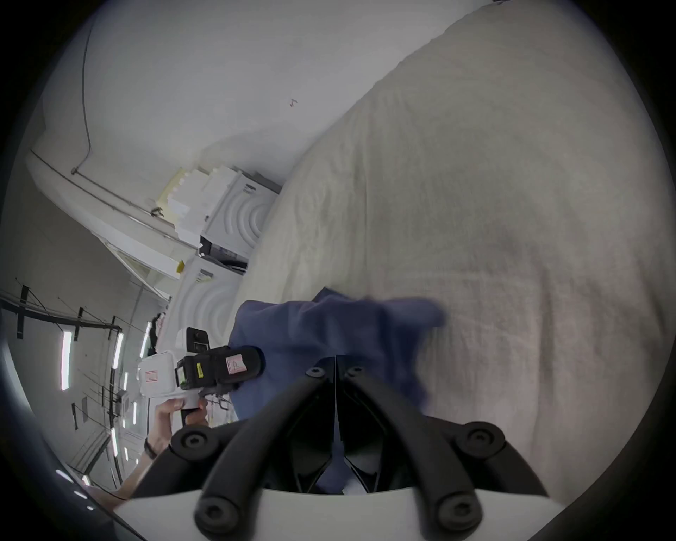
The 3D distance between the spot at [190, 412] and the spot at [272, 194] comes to 1387 millimetres.
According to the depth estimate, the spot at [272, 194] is 1318 millimetres from the camera.
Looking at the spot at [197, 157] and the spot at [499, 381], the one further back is the spot at [197, 157].
